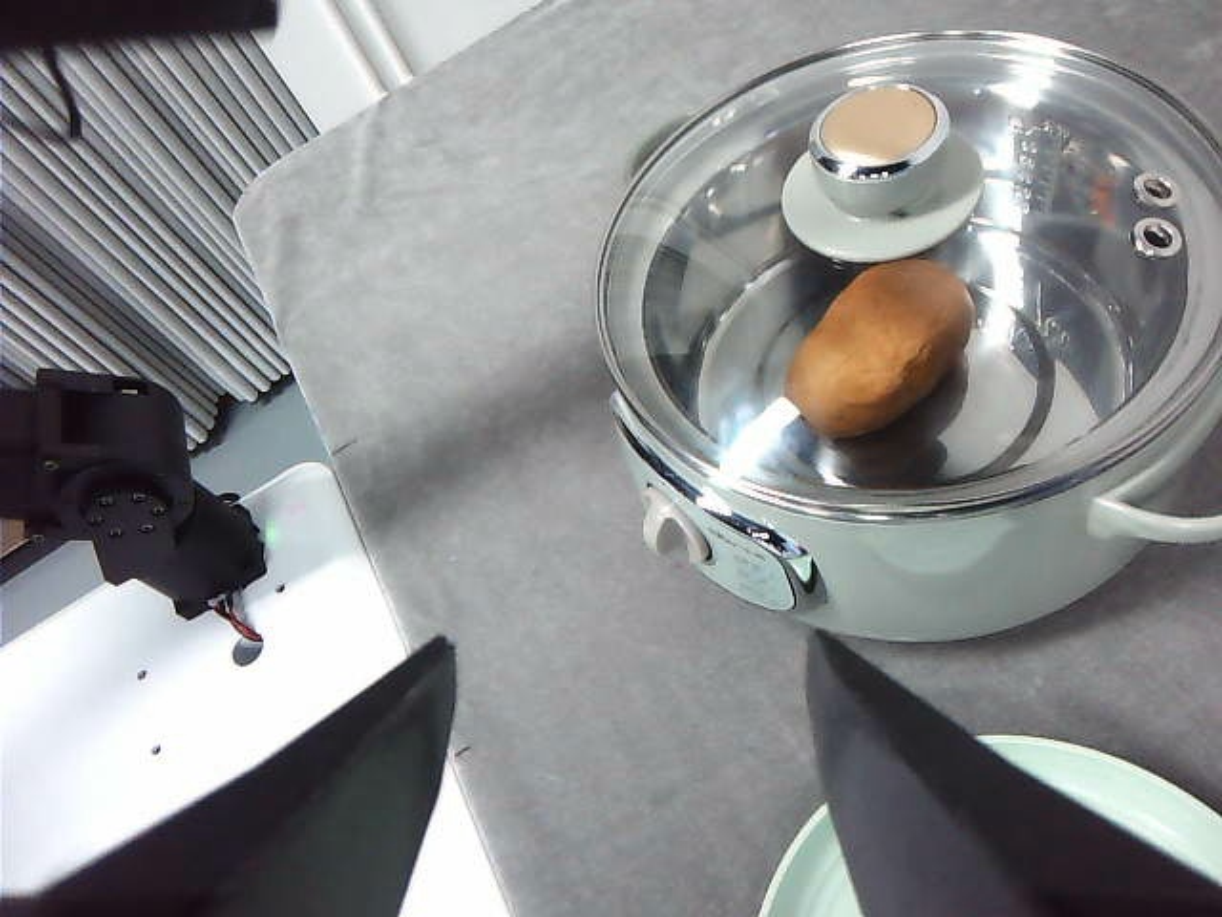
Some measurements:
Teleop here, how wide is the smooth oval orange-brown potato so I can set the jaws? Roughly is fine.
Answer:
2 in
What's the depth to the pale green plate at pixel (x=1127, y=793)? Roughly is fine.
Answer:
13 in
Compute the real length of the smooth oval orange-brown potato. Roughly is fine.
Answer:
3 in
